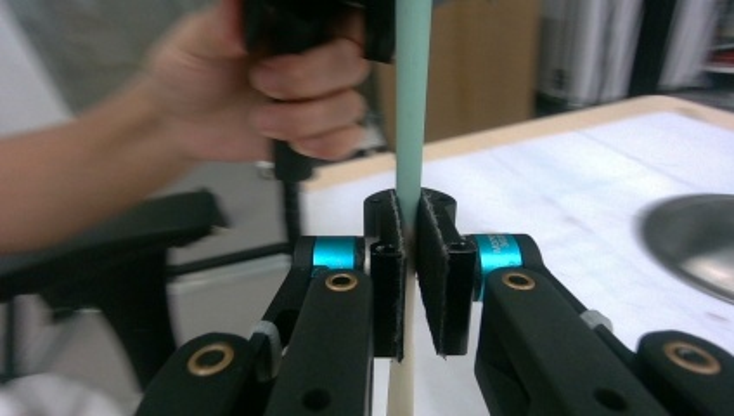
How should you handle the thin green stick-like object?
Grip it firmly and keep it upright.
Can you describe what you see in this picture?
My black gripper has a thin stick-like object, pale green above and beige below, between its fingers, with a person's hand holding something black behind it, a white table with a wooden edge, and a metal dish to the right.
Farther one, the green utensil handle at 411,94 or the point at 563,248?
the point at 563,248
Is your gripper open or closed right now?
It is closed around a thin stick-like object.
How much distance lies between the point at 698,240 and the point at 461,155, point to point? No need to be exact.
approximately 10 inches
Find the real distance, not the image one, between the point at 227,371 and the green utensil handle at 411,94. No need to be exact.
approximately 3 inches
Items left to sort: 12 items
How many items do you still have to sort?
12 items
